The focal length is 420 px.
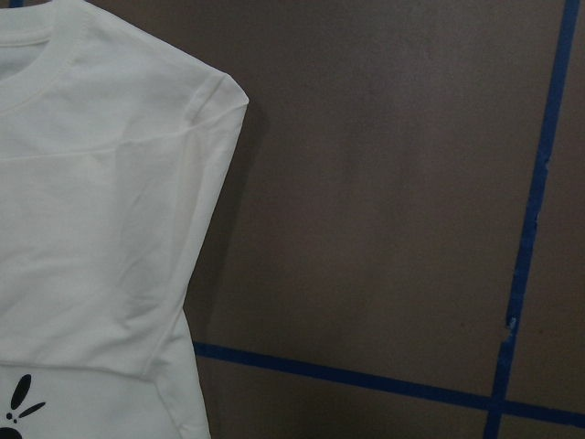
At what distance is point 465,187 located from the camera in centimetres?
30.0

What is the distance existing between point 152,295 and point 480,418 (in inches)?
9.81

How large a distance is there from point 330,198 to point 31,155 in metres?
0.224

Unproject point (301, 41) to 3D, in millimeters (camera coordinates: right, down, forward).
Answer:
(5, -128, 306)

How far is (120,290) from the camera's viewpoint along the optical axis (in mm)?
308

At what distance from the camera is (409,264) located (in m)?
0.301

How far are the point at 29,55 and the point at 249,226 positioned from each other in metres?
0.209

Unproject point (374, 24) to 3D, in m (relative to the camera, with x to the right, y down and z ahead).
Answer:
(0.058, -0.140, 0.304)

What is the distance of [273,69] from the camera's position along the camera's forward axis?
1.009 feet

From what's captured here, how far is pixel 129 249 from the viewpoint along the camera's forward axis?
30.9 cm

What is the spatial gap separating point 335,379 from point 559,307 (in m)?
0.165

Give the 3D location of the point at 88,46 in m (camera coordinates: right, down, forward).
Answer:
(-0.152, -0.128, 0.313)

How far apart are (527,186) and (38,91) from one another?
36.3 centimetres

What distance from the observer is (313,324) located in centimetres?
30.3

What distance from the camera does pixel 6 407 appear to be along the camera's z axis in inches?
12.10

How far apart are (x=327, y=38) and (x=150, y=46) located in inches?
5.12

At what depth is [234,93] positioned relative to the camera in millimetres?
302

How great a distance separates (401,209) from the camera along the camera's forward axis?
11.87 inches
